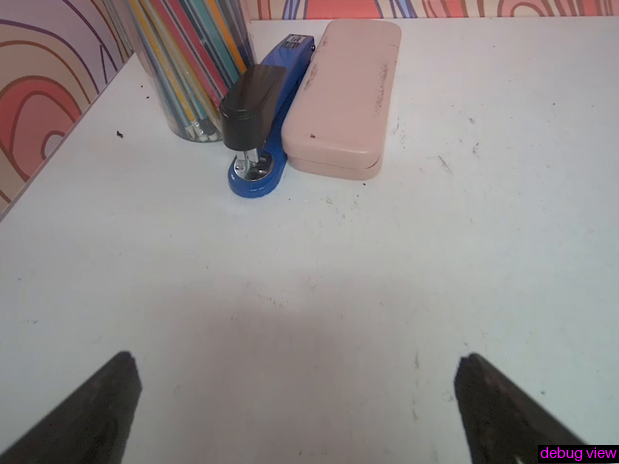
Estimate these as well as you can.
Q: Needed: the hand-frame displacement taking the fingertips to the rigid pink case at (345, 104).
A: Right: 0.036 m; up: 0.034 m; forward: 0.165 m
